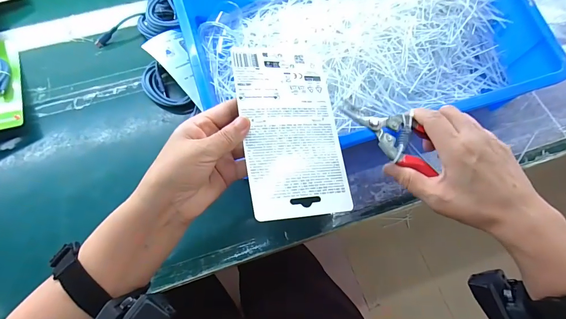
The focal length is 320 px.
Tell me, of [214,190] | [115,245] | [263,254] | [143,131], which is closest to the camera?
[115,245]

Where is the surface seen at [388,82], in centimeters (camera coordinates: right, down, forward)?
(13.2, -9.7, 40.1)

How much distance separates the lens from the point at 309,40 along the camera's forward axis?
0.427m

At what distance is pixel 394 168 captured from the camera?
311 millimetres

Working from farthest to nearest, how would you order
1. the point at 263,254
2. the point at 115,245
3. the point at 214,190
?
the point at 263,254 → the point at 214,190 → the point at 115,245

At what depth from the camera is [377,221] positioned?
1.099m

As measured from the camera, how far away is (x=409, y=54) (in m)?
0.411

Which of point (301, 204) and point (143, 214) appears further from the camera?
point (301, 204)

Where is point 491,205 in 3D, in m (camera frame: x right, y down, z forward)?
(0.174, 0.039, 0.268)

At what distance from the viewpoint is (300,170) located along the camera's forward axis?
0.996 ft

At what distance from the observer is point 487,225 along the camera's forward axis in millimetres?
272

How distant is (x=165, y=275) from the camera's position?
37.2 centimetres

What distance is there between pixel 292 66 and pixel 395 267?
955 mm

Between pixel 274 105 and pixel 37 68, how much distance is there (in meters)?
0.398

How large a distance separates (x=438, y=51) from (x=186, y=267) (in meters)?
0.427

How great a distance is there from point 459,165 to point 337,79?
177 millimetres

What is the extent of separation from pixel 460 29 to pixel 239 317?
601mm

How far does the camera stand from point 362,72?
399 mm

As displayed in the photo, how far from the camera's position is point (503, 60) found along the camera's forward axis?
0.449m

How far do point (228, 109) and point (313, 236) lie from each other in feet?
0.609

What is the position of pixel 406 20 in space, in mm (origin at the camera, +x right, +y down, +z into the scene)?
(163, -183, 424)

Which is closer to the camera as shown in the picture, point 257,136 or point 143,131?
point 257,136
